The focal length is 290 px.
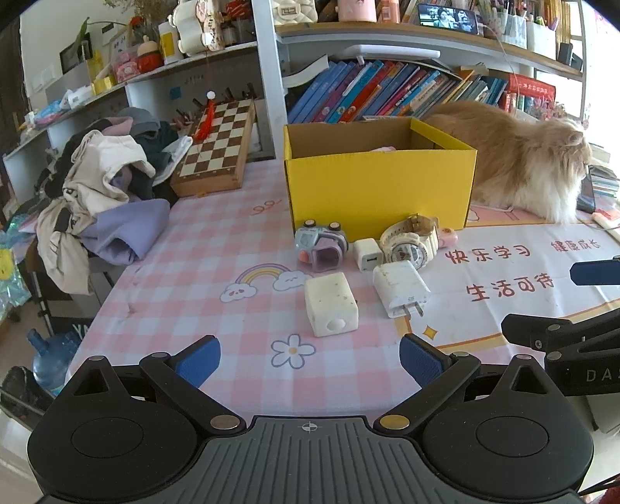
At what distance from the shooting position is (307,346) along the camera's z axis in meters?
0.252

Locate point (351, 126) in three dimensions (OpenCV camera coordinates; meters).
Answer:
(0.071, -0.246, 0.462)

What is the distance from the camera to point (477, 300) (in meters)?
0.268

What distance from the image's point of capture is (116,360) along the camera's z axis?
247 millimetres

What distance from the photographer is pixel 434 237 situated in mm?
299

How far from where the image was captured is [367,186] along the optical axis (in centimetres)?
31.7

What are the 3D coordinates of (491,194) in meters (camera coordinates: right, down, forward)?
(0.307, -0.125, 0.415)

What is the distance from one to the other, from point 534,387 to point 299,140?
1.610 feet

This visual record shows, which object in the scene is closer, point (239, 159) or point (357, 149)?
point (357, 149)

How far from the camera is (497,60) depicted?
1.961ft

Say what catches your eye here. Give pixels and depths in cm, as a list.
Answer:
- small white cube charger (367, 254): 30.8 cm
- white watch (409, 242): 28.5 cm
- white plug charger (401, 289): 26.0 cm
- chessboard (217, 147): 54.5 cm
- open yellow box (380, 186): 31.7 cm
- cream block (330, 304): 24.8 cm

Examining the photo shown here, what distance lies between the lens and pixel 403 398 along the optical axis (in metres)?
0.202

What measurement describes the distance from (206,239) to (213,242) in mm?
15

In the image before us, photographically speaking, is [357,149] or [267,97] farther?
[267,97]

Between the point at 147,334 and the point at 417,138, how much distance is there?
507mm

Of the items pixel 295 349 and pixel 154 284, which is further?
pixel 154 284

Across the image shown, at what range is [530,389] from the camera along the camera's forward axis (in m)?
0.064

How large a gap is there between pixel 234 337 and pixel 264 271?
0.317 feet
